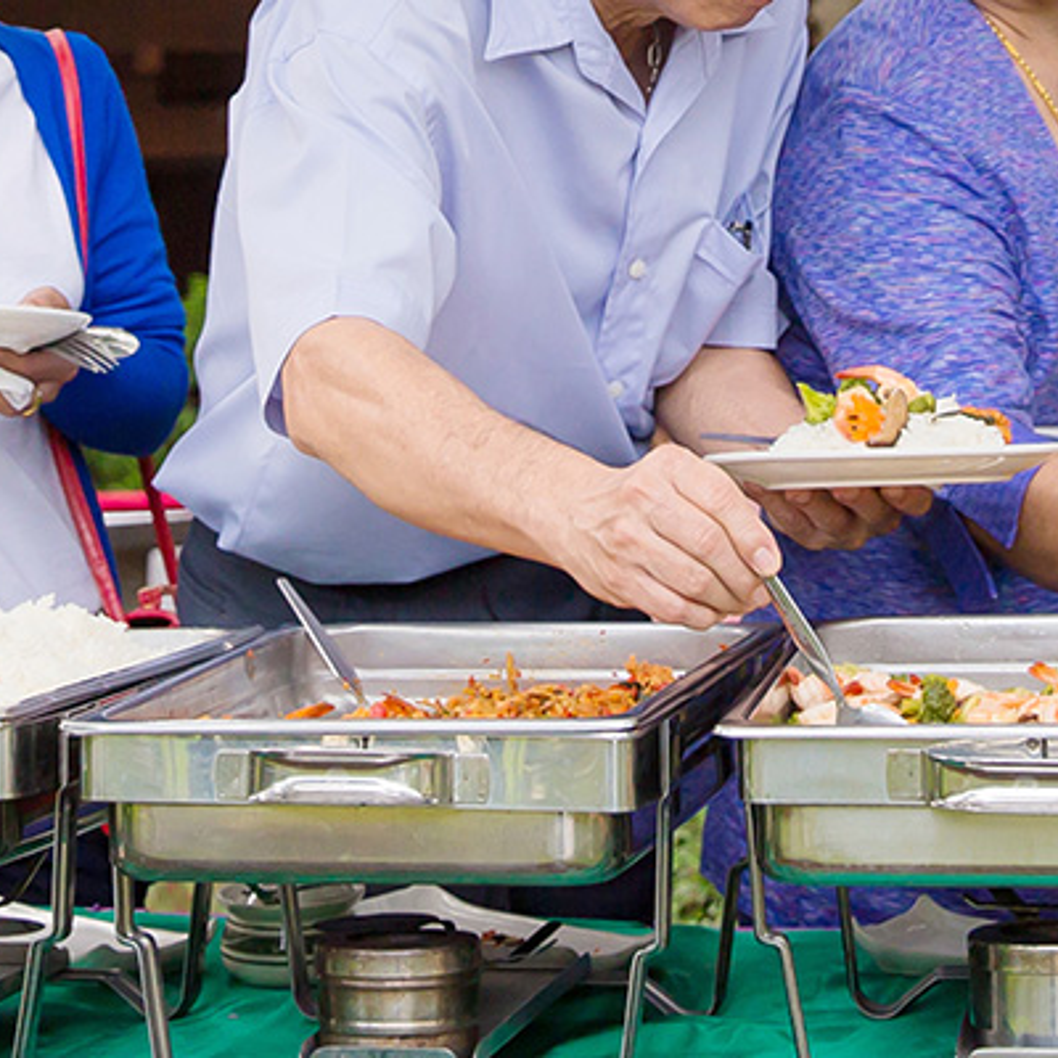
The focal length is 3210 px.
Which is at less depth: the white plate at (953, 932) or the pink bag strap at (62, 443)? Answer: The white plate is closer to the camera.
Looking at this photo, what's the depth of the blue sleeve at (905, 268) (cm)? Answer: The blue sleeve at (905, 268) sits about 224.6cm away.
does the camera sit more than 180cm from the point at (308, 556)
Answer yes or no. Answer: Yes.
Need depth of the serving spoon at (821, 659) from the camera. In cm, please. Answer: About 191.1cm.
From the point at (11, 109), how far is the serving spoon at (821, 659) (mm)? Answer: It comes to 988mm.
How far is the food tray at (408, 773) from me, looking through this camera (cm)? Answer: 170.9cm from the camera.
